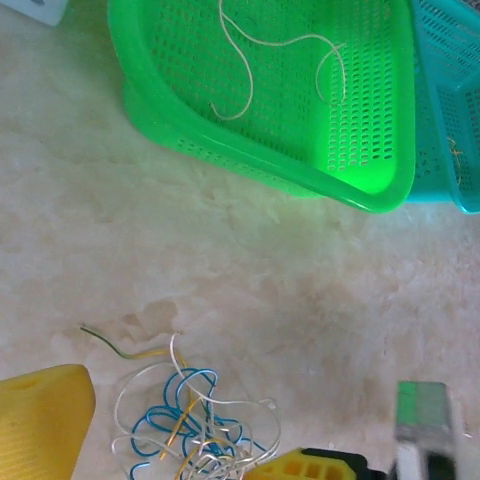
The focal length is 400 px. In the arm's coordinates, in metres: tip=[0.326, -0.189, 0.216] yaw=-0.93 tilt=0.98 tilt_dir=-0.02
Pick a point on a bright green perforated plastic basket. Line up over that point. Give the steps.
Bright green perforated plastic basket: pixel (348, 150)
Where the gripper would land: (66, 361)
Error right in the image ~ 0.214 m
Error up in the image ~ 0.198 m
Image right, in the arm's axes = (cos(yaw), sin(yaw)) = (cos(-0.93), sin(-0.93)) = (0.598, -0.802)
Image up, in the arm's axes = (-sin(yaw), cos(yaw)) = (0.802, 0.598)
Move = error right * image right + error up * image up = 0.214 * (0.598, -0.802) + 0.198 * (0.802, 0.598) = (0.287, -0.053) m
Goal = tip + move = (0.326, -0.189) + (0.287, -0.053) = (0.613, -0.242) m
Length of the move = sqrt(0.287**2 + (-0.053)**2) = 0.292 m
Lined up to begin with (within 0.02 m)? 0.292 >= 0.02, so no
